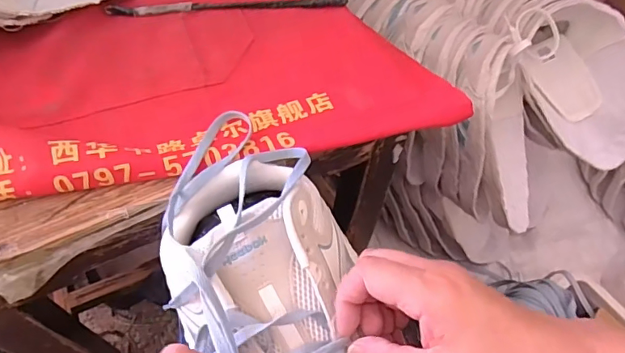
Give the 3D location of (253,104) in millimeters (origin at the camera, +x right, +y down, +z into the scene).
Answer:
(-51, -62, 402)

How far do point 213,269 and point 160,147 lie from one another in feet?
0.415

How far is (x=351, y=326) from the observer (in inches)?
11.53

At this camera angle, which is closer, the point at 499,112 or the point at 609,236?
the point at 499,112

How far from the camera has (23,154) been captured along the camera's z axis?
0.337 metres

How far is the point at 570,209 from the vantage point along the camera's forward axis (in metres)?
0.888

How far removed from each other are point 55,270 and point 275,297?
17.7 centimetres

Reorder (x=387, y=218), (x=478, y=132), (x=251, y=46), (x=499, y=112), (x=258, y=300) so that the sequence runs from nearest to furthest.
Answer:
1. (x=258, y=300)
2. (x=251, y=46)
3. (x=478, y=132)
4. (x=499, y=112)
5. (x=387, y=218)

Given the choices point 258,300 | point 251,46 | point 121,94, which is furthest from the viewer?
point 251,46

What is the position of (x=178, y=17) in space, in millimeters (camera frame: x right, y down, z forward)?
(-130, -153, 449)

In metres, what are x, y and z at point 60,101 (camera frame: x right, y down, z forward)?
(-0.211, -0.063, 0.380)

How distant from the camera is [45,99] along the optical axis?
379 millimetres

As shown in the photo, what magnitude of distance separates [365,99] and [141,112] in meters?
0.192

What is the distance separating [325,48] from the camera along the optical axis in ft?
1.427

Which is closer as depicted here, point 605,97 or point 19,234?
point 19,234

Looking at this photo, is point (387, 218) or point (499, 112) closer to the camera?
point (499, 112)

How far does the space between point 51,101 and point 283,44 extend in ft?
0.683

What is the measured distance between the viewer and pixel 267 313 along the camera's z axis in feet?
0.980

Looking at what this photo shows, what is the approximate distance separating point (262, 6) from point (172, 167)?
0.205 meters

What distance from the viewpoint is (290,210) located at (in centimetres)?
30.6

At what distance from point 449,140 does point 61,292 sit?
557 mm

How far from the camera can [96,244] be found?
0.347m

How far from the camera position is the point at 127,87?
15.68 inches
